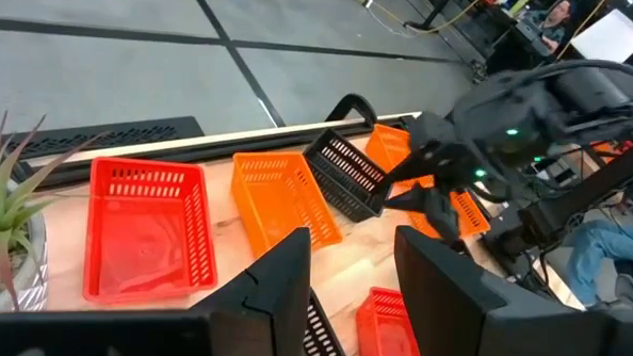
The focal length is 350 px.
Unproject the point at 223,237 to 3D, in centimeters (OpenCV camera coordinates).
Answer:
(-12.0, 7.6, 44.6)

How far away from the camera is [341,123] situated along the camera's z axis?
72.0 cm

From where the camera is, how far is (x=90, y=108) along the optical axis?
1.51 meters

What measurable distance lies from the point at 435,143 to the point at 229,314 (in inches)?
14.47

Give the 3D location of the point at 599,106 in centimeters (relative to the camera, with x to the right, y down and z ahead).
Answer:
(27.2, -6.9, 32.6)

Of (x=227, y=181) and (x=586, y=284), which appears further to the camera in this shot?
(x=586, y=284)

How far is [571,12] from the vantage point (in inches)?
151.45

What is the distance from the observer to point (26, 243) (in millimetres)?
214

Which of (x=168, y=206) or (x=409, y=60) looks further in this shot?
(x=409, y=60)

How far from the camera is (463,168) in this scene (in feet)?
1.28

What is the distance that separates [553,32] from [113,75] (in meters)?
4.45

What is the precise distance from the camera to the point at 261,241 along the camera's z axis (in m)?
0.41

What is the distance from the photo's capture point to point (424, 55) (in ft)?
13.82

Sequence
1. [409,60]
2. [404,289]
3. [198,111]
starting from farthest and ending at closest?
[409,60] > [198,111] > [404,289]

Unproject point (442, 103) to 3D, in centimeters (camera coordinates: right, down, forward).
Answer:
(132.0, -77.4, 359.4)

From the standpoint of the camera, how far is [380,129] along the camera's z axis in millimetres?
714

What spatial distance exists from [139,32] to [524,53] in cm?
402.3

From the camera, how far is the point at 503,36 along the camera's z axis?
13.721ft

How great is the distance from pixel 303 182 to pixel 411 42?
14.087 ft

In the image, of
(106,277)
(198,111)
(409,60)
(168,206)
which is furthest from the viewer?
(409,60)

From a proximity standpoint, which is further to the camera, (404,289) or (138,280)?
(138,280)

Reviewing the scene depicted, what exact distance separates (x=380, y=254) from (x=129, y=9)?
2188 mm

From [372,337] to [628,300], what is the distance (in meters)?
2.50
